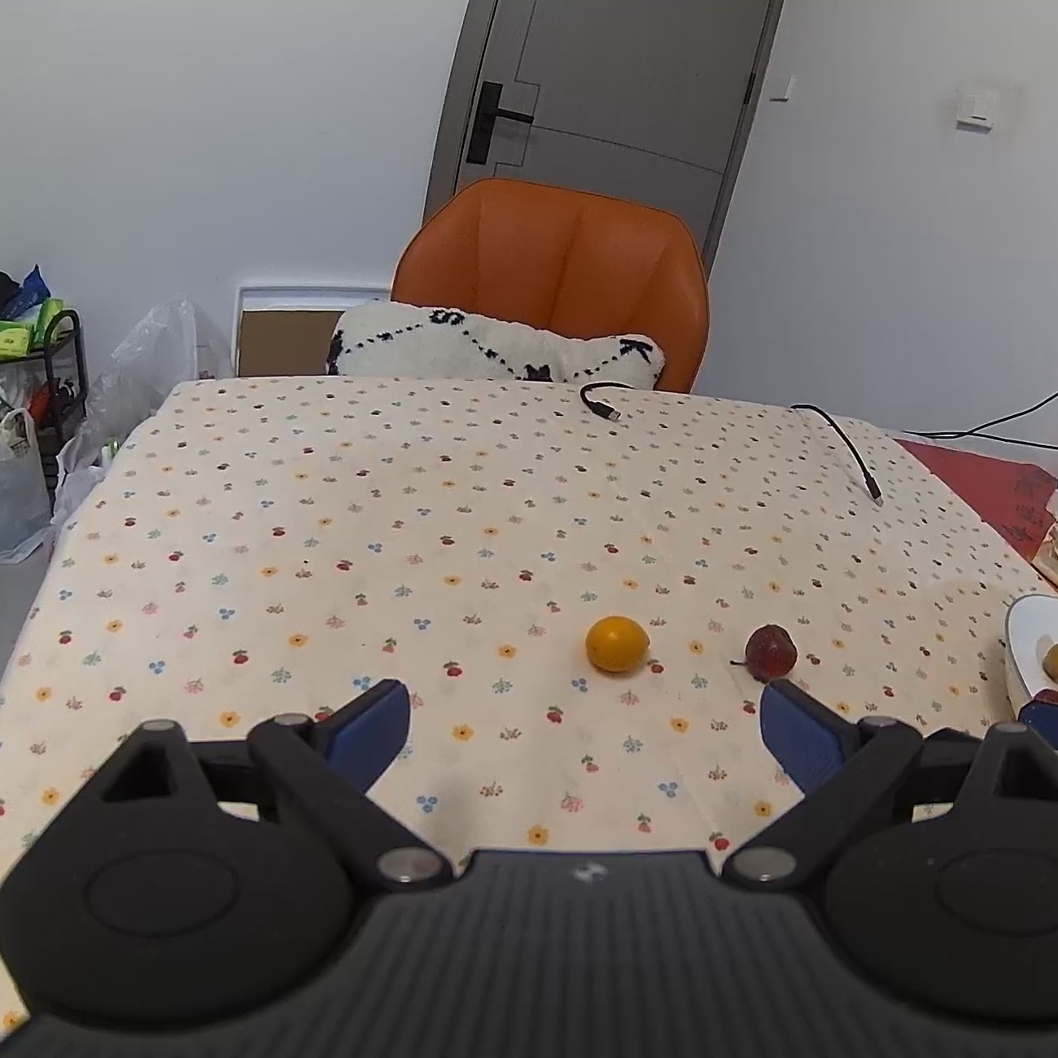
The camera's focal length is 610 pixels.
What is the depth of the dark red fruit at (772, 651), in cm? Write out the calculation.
Physical size ≈ 2.4 cm
Edges: (748, 669), (791, 638)
Size in the image = √((791 - 748)² + (669 - 638)²) = 53 px
Depth = focal length × physical size / size in the image = 610 × 2.4 / 53 = 27.6 cm
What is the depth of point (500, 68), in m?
1.183
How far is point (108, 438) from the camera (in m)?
1.139
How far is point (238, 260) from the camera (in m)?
1.266
